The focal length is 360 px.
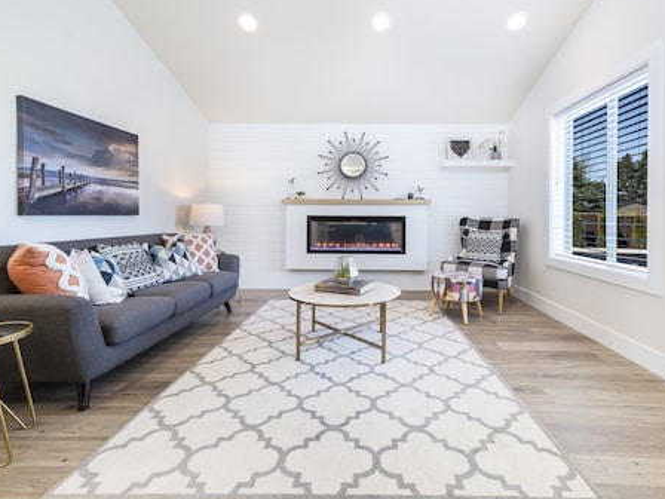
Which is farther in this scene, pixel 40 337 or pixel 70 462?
pixel 40 337

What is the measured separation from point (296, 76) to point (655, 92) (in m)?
3.37

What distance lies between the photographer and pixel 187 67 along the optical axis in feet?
13.4

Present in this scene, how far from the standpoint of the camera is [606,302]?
2.66m

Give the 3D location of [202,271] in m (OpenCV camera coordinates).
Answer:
(-1.27, 0.20, 3.71)

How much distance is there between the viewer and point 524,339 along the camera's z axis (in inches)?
113

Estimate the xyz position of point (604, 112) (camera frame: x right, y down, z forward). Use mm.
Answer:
(2366, -1192, 2821)

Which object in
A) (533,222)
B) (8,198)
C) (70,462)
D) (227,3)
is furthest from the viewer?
(533,222)

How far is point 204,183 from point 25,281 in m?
3.00

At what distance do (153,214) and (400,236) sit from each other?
2.96m

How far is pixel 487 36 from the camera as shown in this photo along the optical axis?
3.33 metres

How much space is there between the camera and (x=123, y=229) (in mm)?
3608

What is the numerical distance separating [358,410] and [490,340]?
1.52 m

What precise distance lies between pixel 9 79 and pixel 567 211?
4635 mm

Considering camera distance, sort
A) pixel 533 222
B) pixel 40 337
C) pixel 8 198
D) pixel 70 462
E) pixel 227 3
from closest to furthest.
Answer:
pixel 70 462 < pixel 40 337 < pixel 8 198 < pixel 227 3 < pixel 533 222

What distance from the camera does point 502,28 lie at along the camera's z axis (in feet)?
10.6

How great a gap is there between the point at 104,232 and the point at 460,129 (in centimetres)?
429

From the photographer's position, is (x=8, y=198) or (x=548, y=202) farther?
(x=548, y=202)

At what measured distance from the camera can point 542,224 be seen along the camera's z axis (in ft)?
12.1

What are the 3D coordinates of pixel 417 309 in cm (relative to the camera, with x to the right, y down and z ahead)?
(96, 65, 387)

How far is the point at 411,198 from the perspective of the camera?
4729mm

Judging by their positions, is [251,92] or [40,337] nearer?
[40,337]

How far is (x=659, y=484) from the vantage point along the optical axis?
50.9 inches
